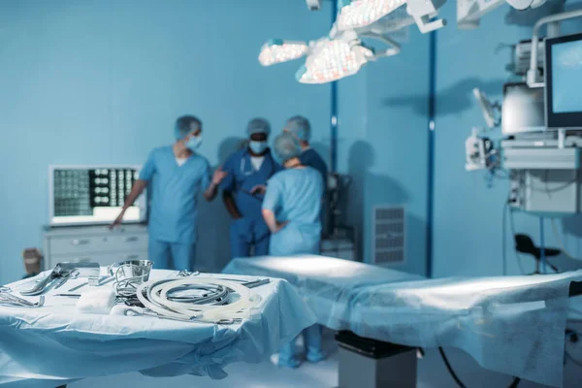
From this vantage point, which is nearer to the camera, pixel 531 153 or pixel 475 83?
pixel 531 153

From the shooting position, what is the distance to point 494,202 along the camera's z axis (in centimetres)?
461

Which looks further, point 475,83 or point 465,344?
point 475,83

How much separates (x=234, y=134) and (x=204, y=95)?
1.43 ft

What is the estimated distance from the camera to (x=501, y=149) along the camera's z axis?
4.01 metres

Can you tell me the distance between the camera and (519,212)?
4.39m

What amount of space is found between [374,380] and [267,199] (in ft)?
4.55

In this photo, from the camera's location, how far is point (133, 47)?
4.43m

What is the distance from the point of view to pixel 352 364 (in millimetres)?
2471

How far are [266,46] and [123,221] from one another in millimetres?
1976

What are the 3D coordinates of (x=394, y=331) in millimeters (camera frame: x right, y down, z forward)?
(418, 556, 2184)

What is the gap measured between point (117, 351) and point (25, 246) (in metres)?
3.18

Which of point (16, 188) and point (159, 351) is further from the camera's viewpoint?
point (16, 188)

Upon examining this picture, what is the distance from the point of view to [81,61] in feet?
13.9

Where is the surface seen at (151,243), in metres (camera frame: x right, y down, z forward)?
(-1.03, 0.37, 3.98)

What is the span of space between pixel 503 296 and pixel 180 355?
48.5 inches

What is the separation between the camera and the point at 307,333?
10.9 ft

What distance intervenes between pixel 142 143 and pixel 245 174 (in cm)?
97

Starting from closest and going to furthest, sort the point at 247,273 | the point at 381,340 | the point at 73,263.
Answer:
the point at 73,263 < the point at 381,340 < the point at 247,273

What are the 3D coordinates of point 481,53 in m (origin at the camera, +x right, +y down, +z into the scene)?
(1.63, -1.20, 4.62)

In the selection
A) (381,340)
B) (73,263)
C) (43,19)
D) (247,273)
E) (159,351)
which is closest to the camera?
(159,351)

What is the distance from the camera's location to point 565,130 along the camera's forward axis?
3.19 meters

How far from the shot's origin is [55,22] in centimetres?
412
